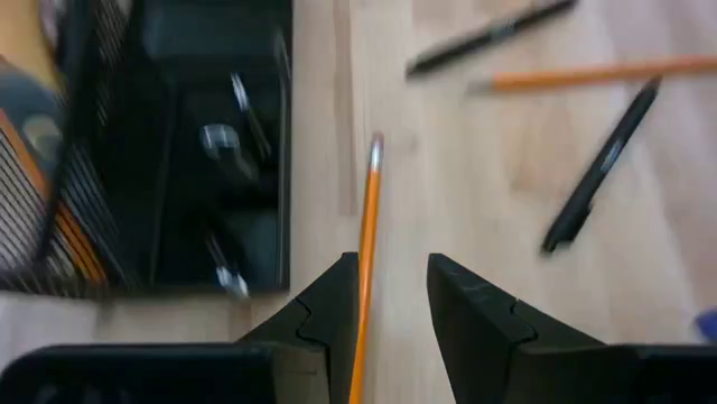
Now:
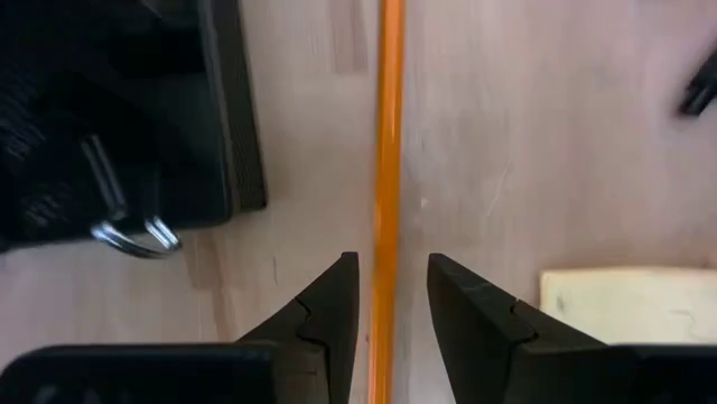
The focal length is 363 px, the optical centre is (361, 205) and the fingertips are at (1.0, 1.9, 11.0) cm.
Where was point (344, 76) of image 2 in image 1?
[344, 217]
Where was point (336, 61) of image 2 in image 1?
[340, 208]
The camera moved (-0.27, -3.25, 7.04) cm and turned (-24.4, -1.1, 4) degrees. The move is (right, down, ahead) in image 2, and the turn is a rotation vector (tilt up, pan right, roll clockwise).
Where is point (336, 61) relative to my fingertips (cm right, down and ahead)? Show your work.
In image 1: (340, 208)
Lens distortion: small, but there's too little parallax to triangulate reliably
Depth by eye ≈ 12.9 cm
Right of the camera = (x − centre x) × depth ÷ focal length = (336 − 361) × 12.9 ÷ 363 = -0.9 cm
Down from the camera = (y − centre y) × depth ÷ focal length = (61 − 205) × 12.9 ÷ 363 = -5.1 cm
From the fingertips = (right, down, depth) − fingertips = (-0.9, -5.1, 12.9) − (1.0, 1.9, 11.0) = (-1.9, -7.0, 1.9) cm
If I closed now, would that point be between the fingertips? no
